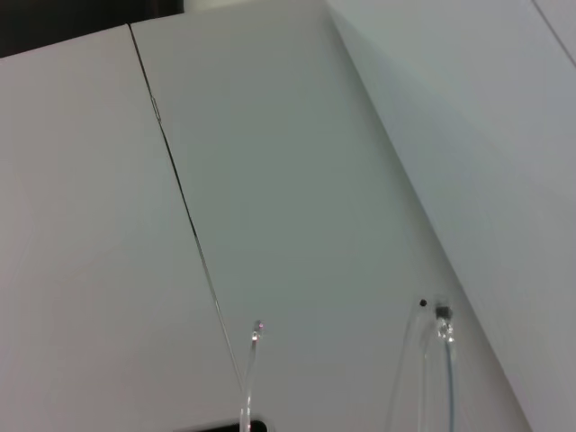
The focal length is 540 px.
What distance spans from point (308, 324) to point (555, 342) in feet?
0.929

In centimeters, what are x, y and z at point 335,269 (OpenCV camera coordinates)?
(5.4, 6.8, 71.1)

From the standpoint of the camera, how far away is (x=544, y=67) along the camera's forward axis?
54.0cm

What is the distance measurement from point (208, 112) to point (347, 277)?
1.052ft

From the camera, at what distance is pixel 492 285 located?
696mm

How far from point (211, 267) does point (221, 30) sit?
397 millimetres

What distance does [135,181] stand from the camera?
758 mm

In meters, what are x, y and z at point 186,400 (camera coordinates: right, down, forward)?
(-0.124, 0.213, 0.635)

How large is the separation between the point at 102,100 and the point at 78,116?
0.041 m

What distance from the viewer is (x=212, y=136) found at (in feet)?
2.594

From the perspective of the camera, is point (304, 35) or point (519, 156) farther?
point (304, 35)

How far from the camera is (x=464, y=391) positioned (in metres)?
0.653

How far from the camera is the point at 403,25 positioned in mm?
725

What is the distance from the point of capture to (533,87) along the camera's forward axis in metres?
0.561

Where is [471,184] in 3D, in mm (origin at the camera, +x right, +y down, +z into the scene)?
(222, -41, 686)

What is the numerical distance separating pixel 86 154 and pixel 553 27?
0.602 meters

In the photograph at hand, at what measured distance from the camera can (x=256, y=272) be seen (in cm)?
70.6

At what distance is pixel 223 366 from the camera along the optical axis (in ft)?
2.141

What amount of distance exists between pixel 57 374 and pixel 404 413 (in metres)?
0.409
